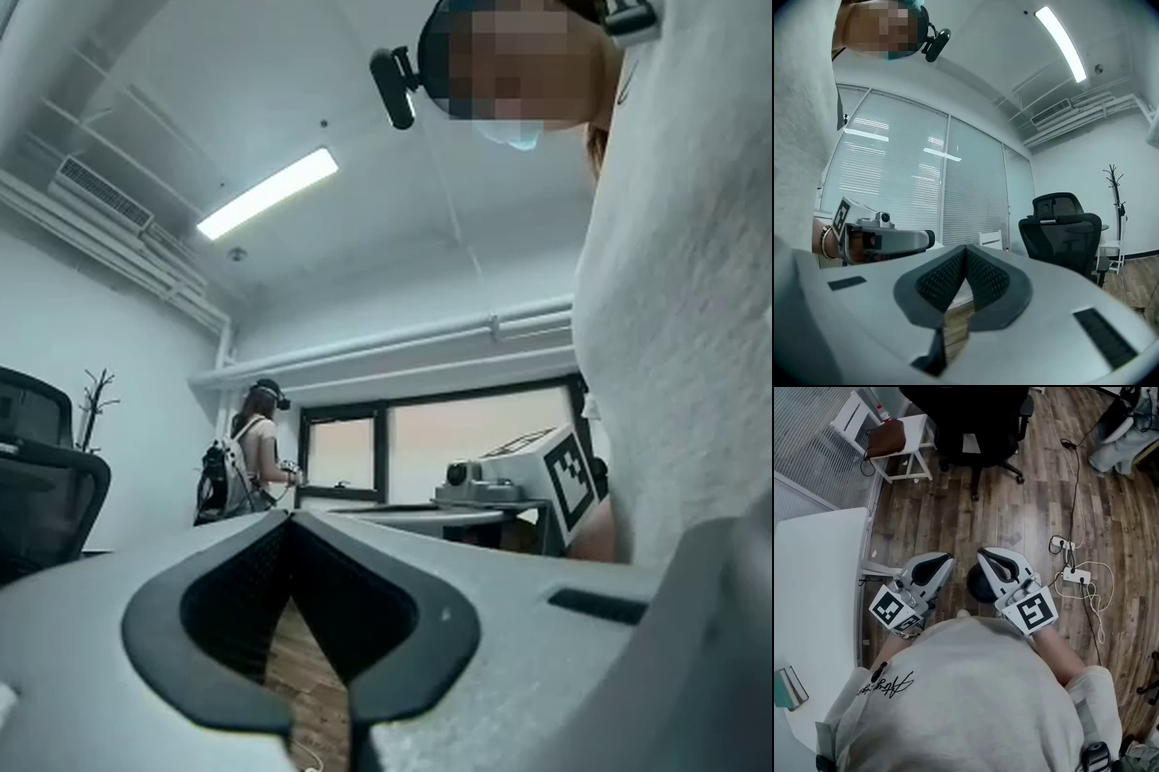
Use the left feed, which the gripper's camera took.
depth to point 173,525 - 231.6 cm
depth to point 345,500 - 274.9 cm
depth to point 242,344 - 316.4 cm
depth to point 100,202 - 131.5 cm
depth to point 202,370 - 304.7 cm
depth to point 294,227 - 253.3 cm
